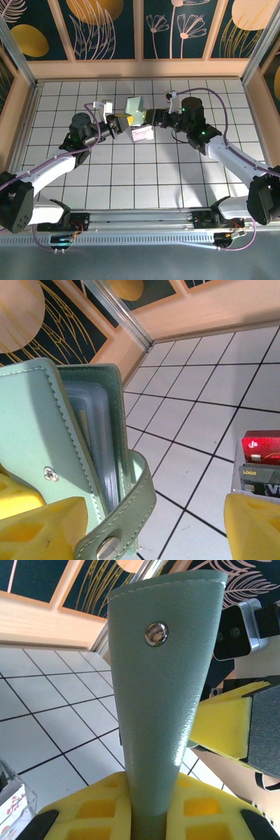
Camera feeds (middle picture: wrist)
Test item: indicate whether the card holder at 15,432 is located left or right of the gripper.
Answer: left
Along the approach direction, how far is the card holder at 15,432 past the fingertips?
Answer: 22 millimeters
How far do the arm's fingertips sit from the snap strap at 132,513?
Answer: 10 millimeters
